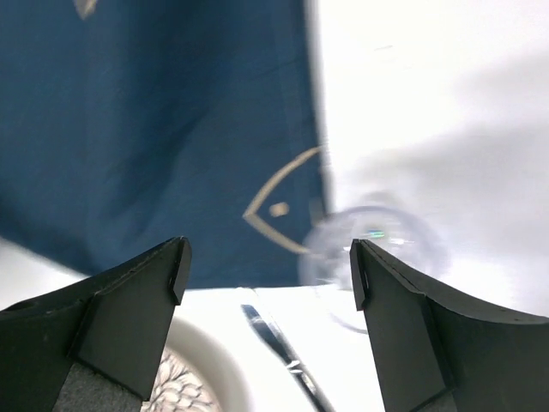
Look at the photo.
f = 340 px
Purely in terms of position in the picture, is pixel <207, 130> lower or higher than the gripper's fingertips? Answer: Higher.
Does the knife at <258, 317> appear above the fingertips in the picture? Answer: No.
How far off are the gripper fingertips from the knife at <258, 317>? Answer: 8.0 inches.
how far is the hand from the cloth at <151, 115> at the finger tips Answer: 9.0 inches.
